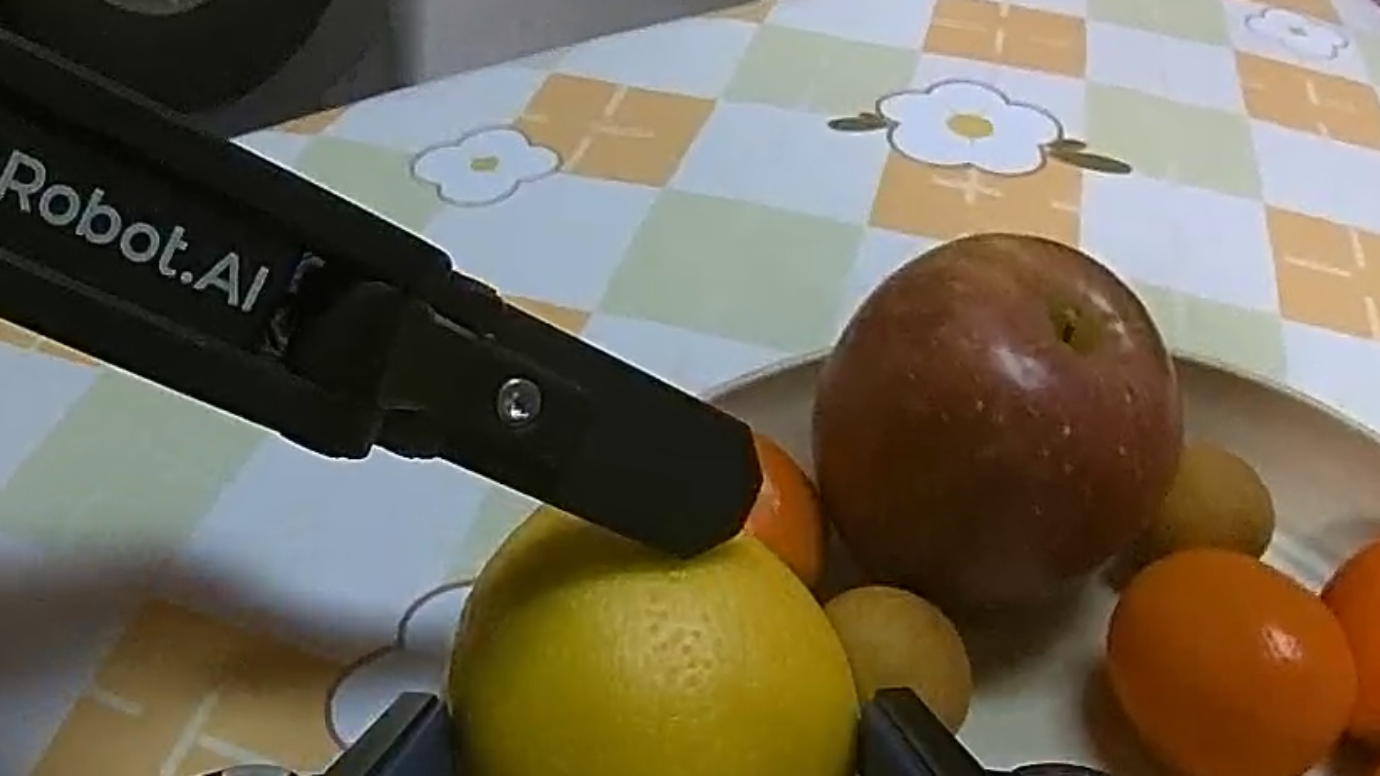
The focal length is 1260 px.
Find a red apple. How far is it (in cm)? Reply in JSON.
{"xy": [998, 396], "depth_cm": 18.4}
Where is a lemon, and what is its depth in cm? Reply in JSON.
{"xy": [653, 721], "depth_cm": 13.4}
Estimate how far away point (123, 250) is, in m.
0.085
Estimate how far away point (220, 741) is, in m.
0.208
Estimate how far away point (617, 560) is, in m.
0.143
